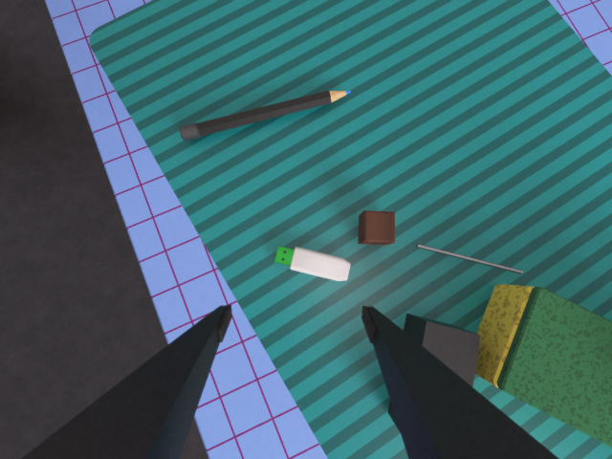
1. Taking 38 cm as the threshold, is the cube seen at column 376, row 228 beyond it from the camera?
no
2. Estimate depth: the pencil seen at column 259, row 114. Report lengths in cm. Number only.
21
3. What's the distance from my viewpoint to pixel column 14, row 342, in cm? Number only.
102
